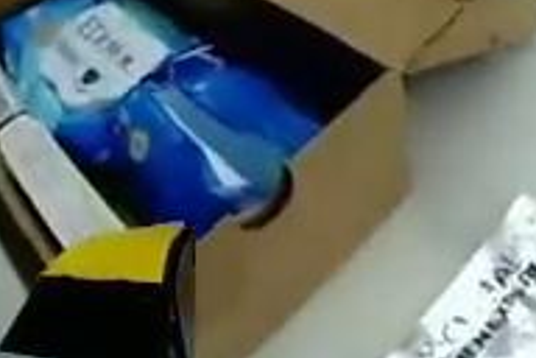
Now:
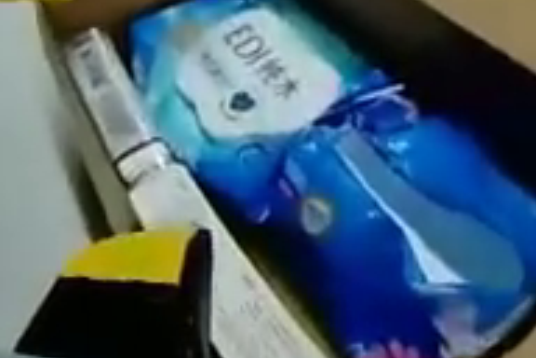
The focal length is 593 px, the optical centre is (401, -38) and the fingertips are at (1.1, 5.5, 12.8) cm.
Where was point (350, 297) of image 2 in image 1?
[164, 204]
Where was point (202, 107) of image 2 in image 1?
[60, 86]
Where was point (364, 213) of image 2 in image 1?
[171, 138]
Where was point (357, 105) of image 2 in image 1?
[174, 64]
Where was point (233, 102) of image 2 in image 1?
[84, 77]
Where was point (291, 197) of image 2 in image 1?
[121, 135]
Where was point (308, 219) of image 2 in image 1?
[134, 150]
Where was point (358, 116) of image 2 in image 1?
[172, 70]
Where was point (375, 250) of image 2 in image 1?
[181, 165]
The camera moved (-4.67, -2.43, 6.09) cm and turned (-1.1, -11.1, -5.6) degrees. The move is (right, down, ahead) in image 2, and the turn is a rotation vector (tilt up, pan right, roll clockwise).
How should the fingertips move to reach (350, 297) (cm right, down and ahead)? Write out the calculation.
In image 1: (164, 204)
Lens distortion: too large to triangulate
Estimated depth: about 18.8 cm
Right of the camera: about -1.8 cm
Down from the camera: about 12.0 cm
Offset = (right, down, depth) - fingertips = (-1.8, 12.0, 18.8) - (1.1, 5.5, 12.8) = (-2.9, 6.5, 6.0) cm
Is that point where the fingertips would close? no
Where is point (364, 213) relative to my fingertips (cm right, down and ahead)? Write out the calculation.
In image 1: (171, 138)
Lens distortion: noticeable, but triangulation still works here
Without the rotation = (171, 138) rotated by (1.1, 11.1, 5.6) degrees = (282, 100)
Shift in y = 100 - 213 = -113 px
Pixels from centre = 100 - (-38) = 138 px
Depth = (focal length * move down - pixels from centre * move ahead) / shift = (593 * (-2.43) - 138 * 6.09) / (-113) = (-1440.99 - 840.42) / (-113) = -2281.41 / (-113) = 20.2 cm
Right of the camera: about -1.3 cm
Down from the camera: about 9.2 cm
Offset = (right, down, depth) - fingertips = (-1.3, 9.2, 20.2) - (1.1, 5.5, 12.8) = (-2.4, 3.7, 7.4) cm
Is that point where the fingertips would close? no
